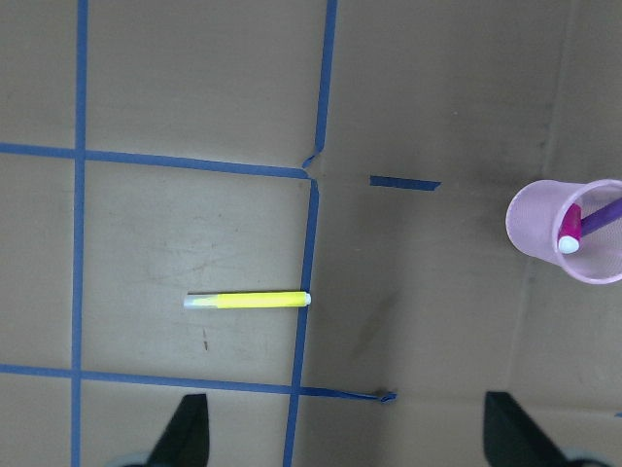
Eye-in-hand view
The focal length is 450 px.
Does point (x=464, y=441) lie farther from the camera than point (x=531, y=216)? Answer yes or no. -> Yes
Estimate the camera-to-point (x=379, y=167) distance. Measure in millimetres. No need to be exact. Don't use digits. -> Four hundred sixty-four millimetres
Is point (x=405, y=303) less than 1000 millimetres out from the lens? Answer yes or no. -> Yes
